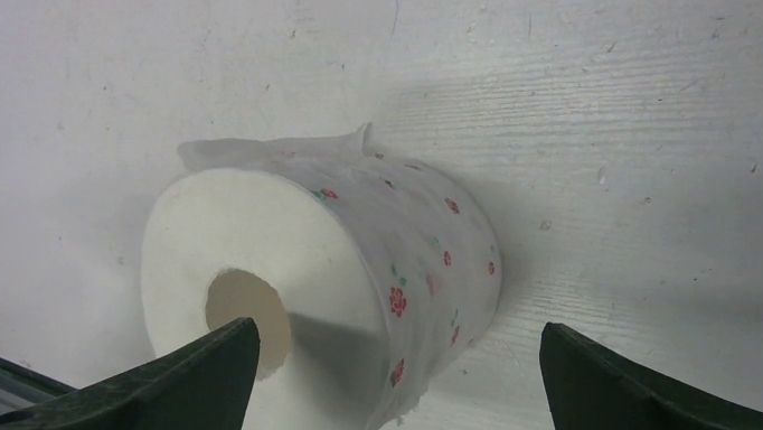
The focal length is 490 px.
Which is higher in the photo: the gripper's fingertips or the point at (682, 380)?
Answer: The gripper's fingertips.
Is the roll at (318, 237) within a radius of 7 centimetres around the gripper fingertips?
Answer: Yes.
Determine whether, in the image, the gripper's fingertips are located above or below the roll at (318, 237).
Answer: Below.
